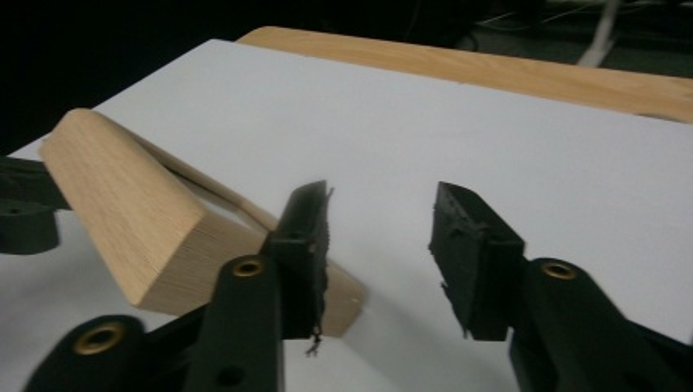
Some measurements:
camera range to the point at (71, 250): 27 cm.
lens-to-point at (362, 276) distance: 21 cm.
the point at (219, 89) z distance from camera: 42 cm.
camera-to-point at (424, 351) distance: 17 cm.
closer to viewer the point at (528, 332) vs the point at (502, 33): The point at (528, 332).
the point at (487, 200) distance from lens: 23 cm.
